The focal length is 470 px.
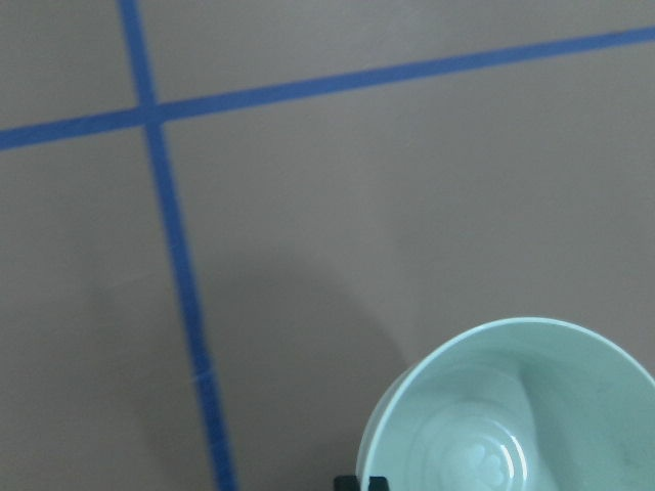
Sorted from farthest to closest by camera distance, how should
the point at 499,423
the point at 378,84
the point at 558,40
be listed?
the point at 558,40
the point at 378,84
the point at 499,423

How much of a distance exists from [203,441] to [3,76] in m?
0.212

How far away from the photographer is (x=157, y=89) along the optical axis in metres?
0.256

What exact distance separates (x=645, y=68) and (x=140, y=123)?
1.079 feet

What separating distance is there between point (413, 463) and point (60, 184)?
0.221 m

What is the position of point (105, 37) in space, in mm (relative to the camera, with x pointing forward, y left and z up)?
(254, 119, 113)

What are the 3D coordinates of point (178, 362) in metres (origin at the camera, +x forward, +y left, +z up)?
(0.241, 0.076, -0.059)

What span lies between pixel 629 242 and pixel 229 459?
27.4 cm

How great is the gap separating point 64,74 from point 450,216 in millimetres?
225

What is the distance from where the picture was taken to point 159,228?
24.8 centimetres

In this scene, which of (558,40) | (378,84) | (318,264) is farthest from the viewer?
(558,40)

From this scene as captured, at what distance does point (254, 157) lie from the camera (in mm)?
262

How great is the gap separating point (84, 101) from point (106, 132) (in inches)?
0.78

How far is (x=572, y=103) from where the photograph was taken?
1.008 feet

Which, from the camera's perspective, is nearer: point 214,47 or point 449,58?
point 214,47

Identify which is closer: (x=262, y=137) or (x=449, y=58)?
(x=262, y=137)

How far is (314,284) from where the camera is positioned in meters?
0.260

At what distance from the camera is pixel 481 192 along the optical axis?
28.7cm

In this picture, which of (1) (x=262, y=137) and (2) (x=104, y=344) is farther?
(1) (x=262, y=137)

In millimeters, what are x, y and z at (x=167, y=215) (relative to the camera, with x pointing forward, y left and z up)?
(249, 84, 17)

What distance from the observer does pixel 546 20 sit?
311mm

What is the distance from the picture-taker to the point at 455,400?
8.99 inches

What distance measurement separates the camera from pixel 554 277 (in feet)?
0.949
